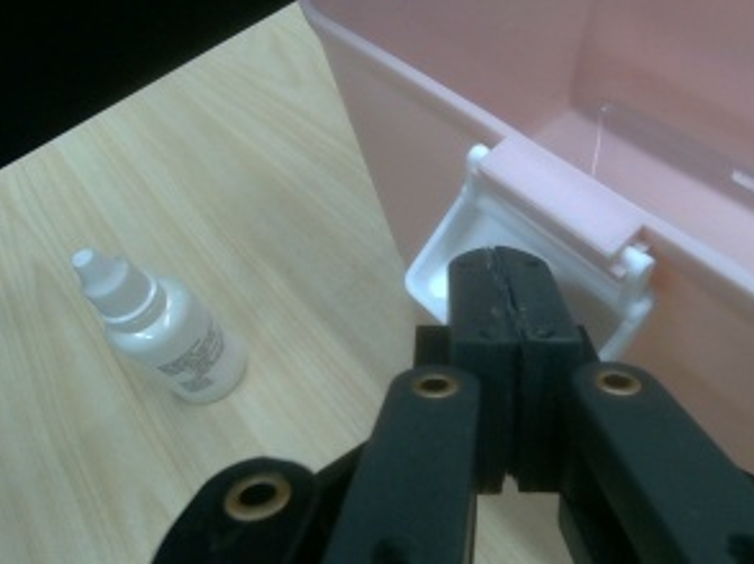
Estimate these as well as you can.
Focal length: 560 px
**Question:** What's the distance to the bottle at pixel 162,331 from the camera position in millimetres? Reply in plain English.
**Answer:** From where the picture was taken, the bottle at pixel 162,331 is about 190 millimeters away.

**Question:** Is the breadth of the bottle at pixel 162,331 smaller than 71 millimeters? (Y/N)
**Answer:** Y

